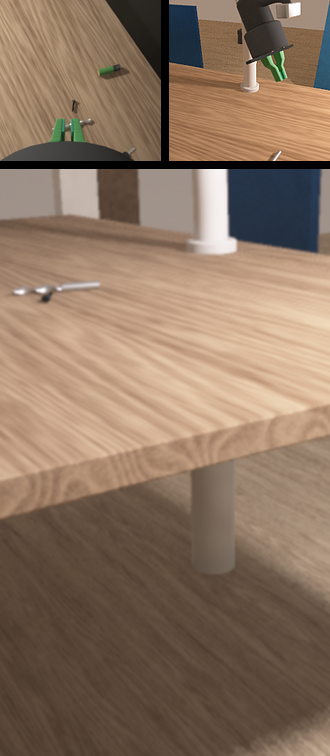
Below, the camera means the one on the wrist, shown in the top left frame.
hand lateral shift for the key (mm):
181 to the right
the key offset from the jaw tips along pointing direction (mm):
185
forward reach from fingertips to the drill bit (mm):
229
